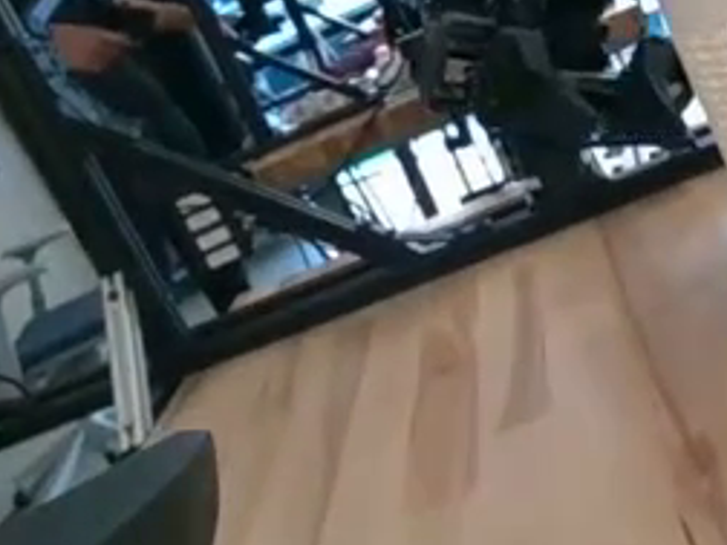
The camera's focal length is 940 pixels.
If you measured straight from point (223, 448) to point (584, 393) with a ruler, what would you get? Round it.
27 centimeters or so.
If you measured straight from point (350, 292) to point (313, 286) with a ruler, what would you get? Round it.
6 centimeters or so.
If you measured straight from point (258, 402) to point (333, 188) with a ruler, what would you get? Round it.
115 centimeters or so.
